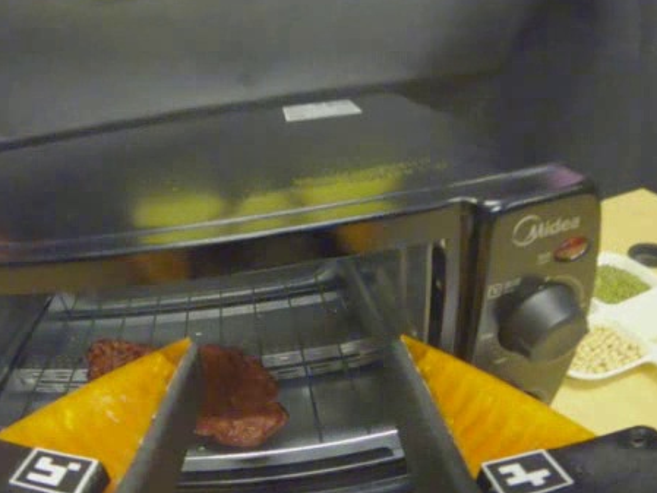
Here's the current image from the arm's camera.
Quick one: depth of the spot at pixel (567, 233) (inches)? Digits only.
5.6
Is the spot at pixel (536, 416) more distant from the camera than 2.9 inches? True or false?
True
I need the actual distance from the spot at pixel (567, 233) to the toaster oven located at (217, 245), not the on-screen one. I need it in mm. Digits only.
111
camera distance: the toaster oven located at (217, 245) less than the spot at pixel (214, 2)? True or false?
True
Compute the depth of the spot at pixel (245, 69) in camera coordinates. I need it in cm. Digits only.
45.9
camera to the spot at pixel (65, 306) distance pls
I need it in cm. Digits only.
33.2
